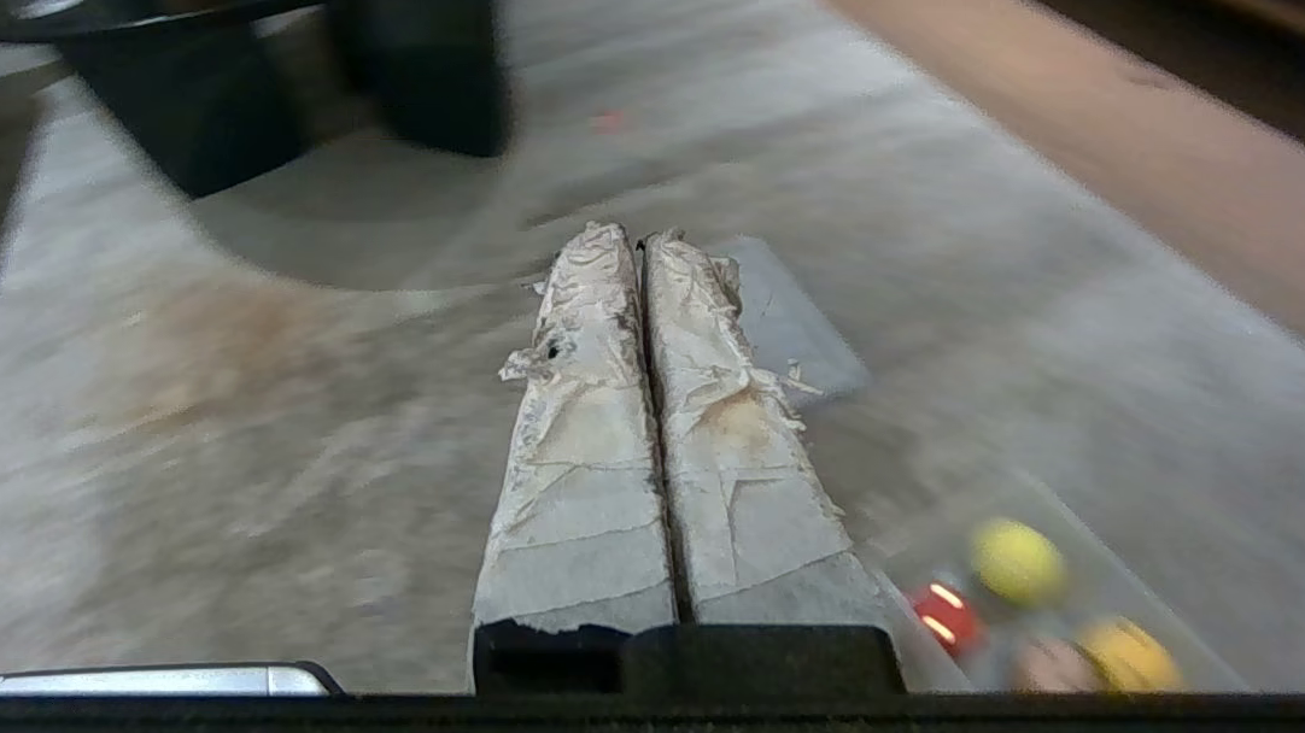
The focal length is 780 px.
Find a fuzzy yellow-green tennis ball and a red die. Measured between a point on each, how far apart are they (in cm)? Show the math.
Fuzzy yellow-green tennis ball: pixel (1018, 562), depth ≈ 66.4 cm
Red die: pixel (943, 610), depth ≈ 64.6 cm
Offset in the image plane ≈ 8.2 cm
Depth offset = 66.4 − 64.6 = 1.8 cm
Straight-line distance = √(offset in the image plane² + depth offset²) = √(8.2² + 1.8²) = 8.4 cm
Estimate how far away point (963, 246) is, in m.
1.008
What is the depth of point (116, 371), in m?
1.048
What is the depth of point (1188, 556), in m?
0.701
